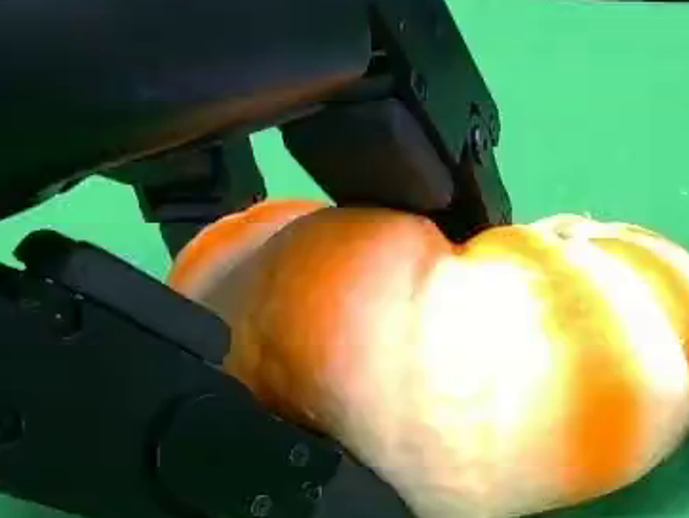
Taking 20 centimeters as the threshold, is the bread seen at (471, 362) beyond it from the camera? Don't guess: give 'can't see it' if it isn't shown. nope
